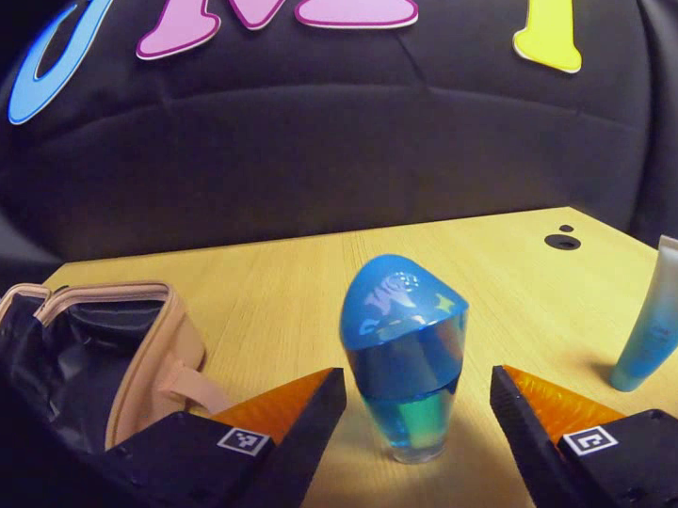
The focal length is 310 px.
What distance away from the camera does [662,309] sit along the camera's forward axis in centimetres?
8.9

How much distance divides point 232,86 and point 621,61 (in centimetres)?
67.2

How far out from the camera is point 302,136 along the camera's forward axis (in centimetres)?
36.0

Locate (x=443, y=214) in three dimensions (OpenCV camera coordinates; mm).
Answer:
(168, -72, 460)

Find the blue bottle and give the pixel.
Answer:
[406,357]

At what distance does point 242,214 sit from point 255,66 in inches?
9.19

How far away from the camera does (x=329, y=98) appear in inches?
12.93

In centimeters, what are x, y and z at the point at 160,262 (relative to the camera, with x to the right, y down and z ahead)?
(-30.4, 2.1, 44.3)

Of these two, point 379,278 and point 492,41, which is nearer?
point 379,278

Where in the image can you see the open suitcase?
[99,353]

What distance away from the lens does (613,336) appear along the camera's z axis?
176 millimetres

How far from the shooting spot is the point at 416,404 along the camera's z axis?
8.9 centimetres

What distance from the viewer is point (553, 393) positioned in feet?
0.284

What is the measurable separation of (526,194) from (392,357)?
1.626ft

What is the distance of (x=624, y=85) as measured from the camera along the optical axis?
0.284 meters

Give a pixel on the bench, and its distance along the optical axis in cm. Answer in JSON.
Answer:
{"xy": [476, 287], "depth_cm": 29.6}

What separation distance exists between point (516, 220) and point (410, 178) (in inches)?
8.00

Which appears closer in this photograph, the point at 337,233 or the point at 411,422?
the point at 411,422

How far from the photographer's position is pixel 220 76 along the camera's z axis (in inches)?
11.53

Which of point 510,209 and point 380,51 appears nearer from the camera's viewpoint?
point 380,51

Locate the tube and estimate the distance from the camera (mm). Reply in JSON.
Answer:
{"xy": [669, 310], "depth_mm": 85}
